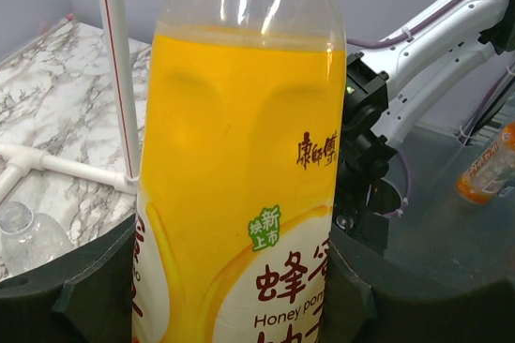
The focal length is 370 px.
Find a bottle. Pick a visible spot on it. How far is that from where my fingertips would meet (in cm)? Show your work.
Where the fingertips would meet: at (228, 214), depth ≈ 14.9 cm
Bottle: at (249, 64), depth ≈ 7.4 cm
Forward = object depth - fingertip depth = 7.4 - 14.9 = -7.5 cm
Right of the fingertips ≈ 0.8 cm
Down from the fingertips ≈ -4.0 cm
Total distance = sqrt(forward^2 + right^2 + down^2) = sqrt((-7.5)^2 + 0.8^2 + (-4.0)^2) = 8.5 cm
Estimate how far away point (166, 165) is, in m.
0.084
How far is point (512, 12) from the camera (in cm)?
43.9
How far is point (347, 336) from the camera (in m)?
0.077
